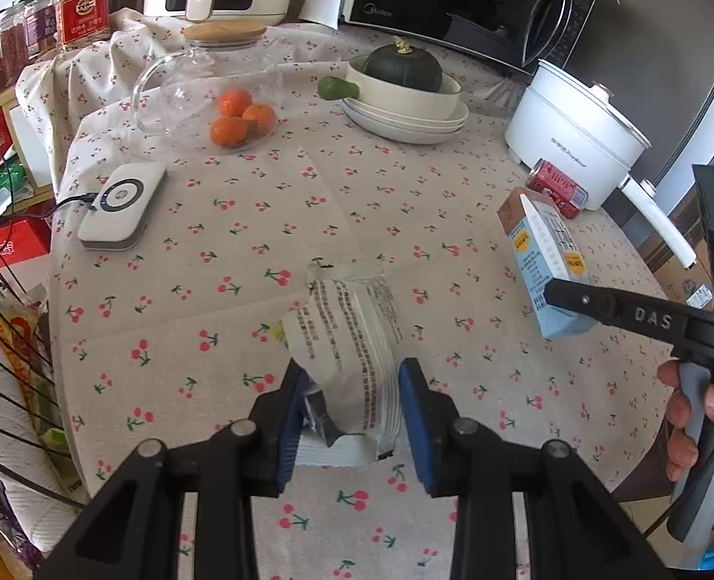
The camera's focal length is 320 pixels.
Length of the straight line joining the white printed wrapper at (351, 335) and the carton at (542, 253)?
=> 16.6 cm.
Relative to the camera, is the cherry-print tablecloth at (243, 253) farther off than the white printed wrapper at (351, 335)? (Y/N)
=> Y.
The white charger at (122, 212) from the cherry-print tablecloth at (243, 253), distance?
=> 10.9 cm.
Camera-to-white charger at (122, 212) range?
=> 19.2 cm.
